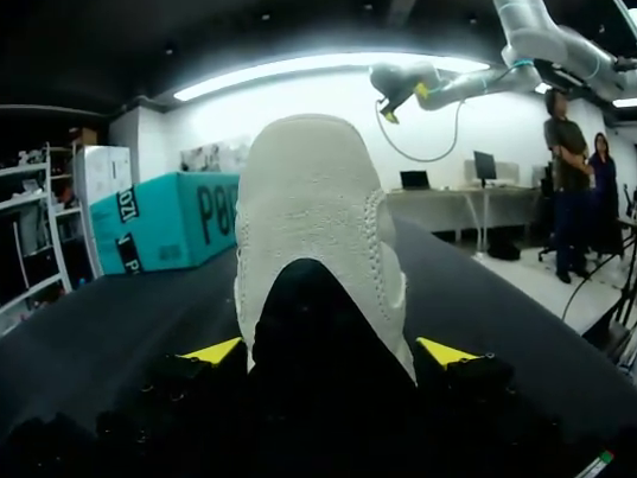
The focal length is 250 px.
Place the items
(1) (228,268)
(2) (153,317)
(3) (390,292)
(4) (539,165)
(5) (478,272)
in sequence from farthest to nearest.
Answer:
(4) (539,165) > (1) (228,268) > (5) (478,272) > (2) (153,317) > (3) (390,292)

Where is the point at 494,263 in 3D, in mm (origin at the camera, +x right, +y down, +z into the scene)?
(1812, 237, 2127)

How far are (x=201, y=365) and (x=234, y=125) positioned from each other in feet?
12.009

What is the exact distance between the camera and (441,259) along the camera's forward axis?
287mm

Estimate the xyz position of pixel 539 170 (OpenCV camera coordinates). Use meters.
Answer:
(3.493, -1.177, 2.735)

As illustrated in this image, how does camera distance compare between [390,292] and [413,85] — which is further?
[413,85]

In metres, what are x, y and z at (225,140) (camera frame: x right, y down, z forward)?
(-1.310, -1.392, 3.176)

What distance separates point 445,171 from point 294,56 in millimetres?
2434

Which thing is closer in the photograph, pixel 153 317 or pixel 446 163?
pixel 153 317

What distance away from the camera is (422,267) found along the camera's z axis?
10.55 inches

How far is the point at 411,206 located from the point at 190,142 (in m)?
3.311

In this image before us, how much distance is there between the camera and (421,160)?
9.744 ft

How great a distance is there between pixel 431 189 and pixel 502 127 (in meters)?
1.894

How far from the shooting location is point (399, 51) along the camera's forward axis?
7.611 feet

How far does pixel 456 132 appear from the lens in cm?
284.6

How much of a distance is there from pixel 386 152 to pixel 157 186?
10.116 feet

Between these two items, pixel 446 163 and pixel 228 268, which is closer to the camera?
pixel 228 268

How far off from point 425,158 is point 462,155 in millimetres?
571

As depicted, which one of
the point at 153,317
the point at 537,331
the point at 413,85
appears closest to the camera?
the point at 537,331

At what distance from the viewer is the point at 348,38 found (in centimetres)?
234.8

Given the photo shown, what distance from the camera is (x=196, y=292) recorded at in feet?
0.880

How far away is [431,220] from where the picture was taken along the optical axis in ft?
10.360

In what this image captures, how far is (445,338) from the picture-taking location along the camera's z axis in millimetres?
136
